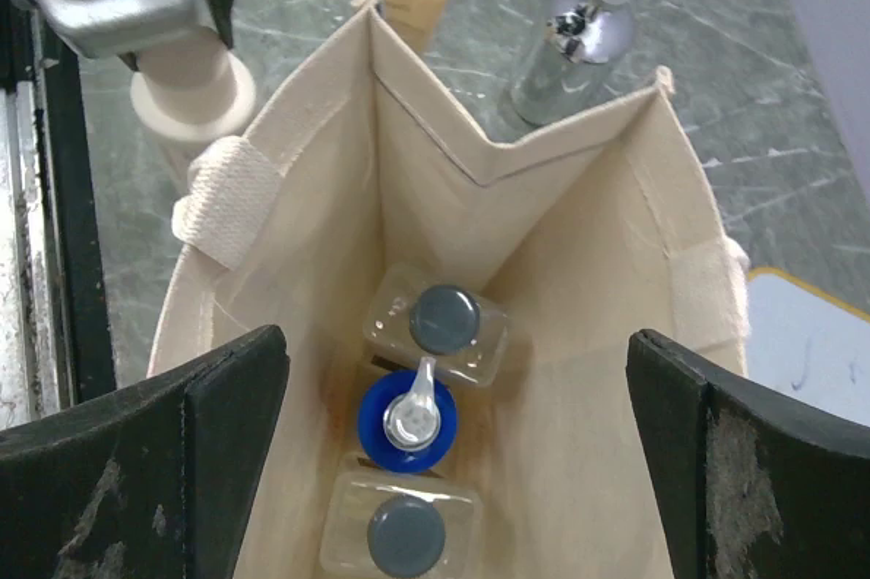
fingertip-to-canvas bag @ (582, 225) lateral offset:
right 5.4 cm
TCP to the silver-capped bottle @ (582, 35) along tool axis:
31.4 cm
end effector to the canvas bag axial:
11.5 cm
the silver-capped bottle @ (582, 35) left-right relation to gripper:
right
